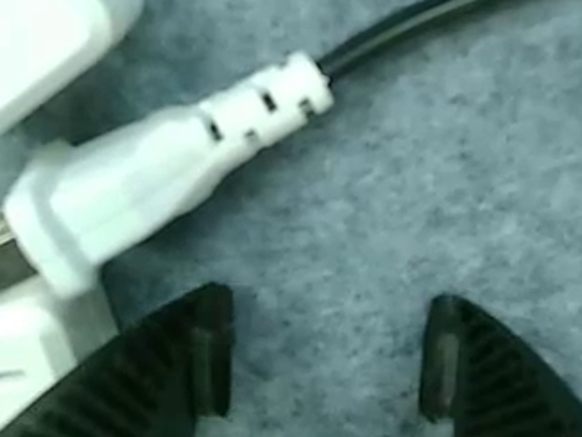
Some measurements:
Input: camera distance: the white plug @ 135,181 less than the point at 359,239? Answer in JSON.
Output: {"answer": true}
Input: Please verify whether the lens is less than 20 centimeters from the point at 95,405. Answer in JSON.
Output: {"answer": true}
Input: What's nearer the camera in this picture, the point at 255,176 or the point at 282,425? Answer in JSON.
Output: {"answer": "point at 255,176"}
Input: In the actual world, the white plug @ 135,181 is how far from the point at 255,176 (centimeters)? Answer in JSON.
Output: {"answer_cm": 2.2}
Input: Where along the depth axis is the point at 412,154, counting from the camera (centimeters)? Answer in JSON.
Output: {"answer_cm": 10.8}
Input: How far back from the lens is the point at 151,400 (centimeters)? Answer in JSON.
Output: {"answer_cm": 9.8}
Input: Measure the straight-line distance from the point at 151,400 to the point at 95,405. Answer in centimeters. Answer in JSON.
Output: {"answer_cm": 0.7}
